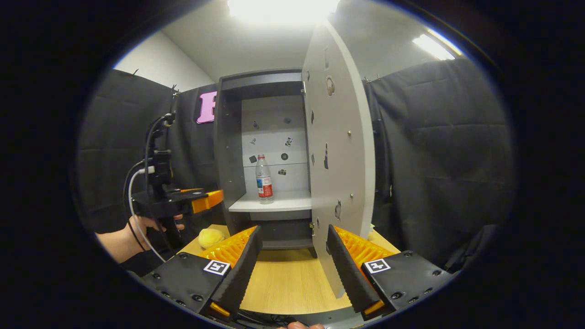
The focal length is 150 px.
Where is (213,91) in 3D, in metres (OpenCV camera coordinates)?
(-0.624, -0.678, 0.857)

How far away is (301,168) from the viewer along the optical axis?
77.7 centimetres

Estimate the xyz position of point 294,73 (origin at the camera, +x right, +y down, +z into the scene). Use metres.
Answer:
(0.004, -0.440, 0.484)

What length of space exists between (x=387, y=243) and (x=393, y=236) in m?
0.38

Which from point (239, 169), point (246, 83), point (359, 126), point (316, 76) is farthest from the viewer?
point (239, 169)

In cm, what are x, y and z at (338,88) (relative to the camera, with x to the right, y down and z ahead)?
(7.1, -14.1, 18.9)

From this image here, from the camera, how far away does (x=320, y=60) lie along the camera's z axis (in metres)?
0.24

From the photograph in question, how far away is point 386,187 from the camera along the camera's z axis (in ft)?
3.04

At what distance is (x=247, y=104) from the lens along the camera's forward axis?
72.2cm

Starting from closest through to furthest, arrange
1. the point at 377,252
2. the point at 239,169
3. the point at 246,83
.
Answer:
the point at 377,252 < the point at 246,83 < the point at 239,169

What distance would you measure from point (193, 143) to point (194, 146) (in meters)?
0.02

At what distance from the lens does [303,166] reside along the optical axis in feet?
2.55

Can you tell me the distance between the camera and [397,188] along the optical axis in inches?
33.06

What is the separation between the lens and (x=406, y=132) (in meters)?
0.76

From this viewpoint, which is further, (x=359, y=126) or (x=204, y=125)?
(x=204, y=125)

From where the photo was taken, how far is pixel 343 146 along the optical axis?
0.694 feet

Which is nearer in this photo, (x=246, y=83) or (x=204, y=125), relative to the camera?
(x=246, y=83)

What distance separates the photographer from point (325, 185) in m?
0.33

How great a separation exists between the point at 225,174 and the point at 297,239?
44.4cm

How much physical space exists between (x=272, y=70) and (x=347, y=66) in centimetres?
45.6

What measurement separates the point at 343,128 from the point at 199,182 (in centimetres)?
89.0

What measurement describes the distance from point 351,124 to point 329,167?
0.421ft
